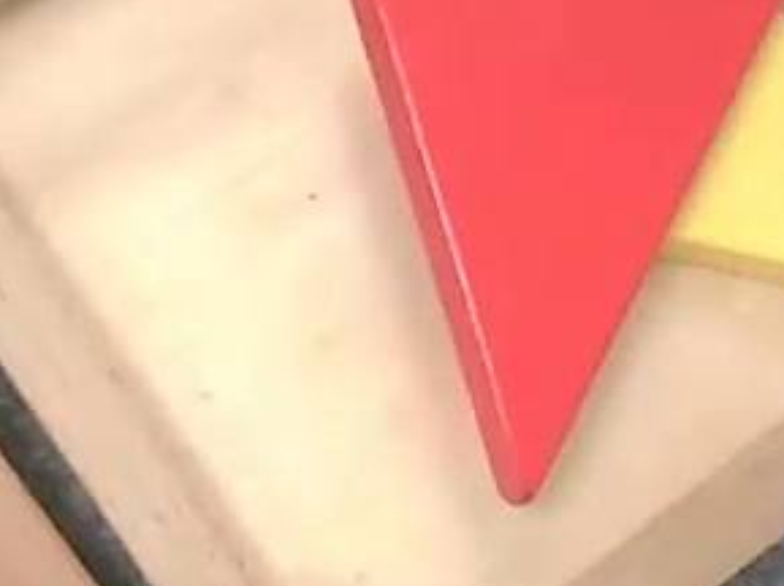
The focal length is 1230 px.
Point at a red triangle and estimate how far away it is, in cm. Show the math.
Pixel: (562, 47)
Opposite edges: (357, 11), (689, 177)
Apparent size = √((689 - 357)² + (177 - 11)²) = 371 px
True size ≈ 4.9 cm
Depth = focal length × true size / apparent size = 1230 × 4.9 / 371 = 16.2 cm
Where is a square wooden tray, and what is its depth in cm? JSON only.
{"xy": [99, 85], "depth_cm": 16.6}
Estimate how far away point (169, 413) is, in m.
0.163
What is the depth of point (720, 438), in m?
0.175
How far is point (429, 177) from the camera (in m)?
0.157
